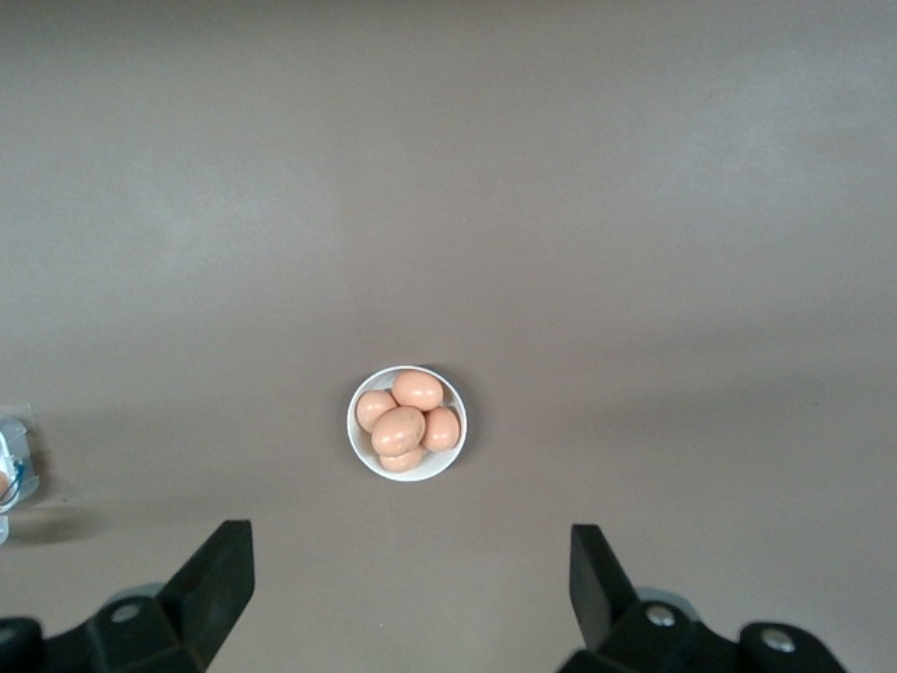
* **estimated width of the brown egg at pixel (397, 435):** 0.05 m
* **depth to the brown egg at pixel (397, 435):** 0.51 m
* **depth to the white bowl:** 0.55 m
